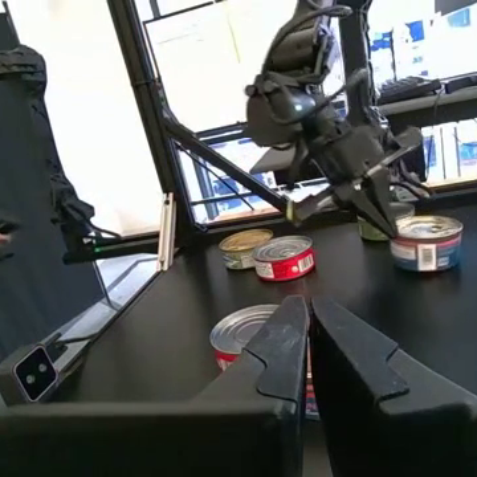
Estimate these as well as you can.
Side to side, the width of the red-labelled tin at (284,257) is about 3.0 inches.
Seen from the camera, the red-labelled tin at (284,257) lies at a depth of 22.1 inches.
